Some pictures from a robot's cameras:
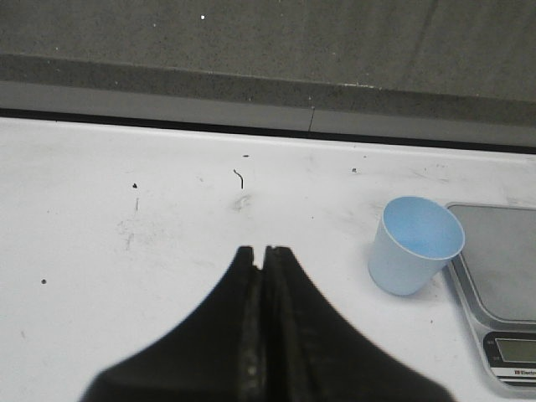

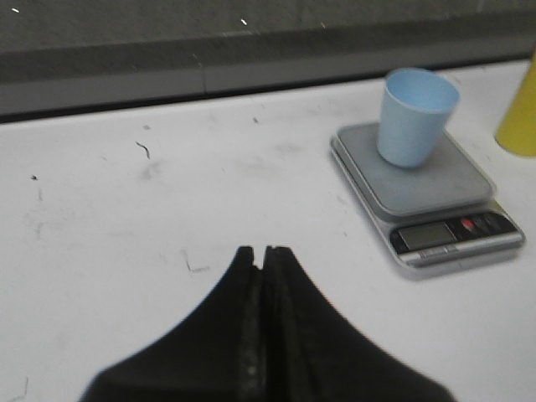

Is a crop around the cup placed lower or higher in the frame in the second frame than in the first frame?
higher
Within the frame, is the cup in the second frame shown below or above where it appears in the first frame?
above
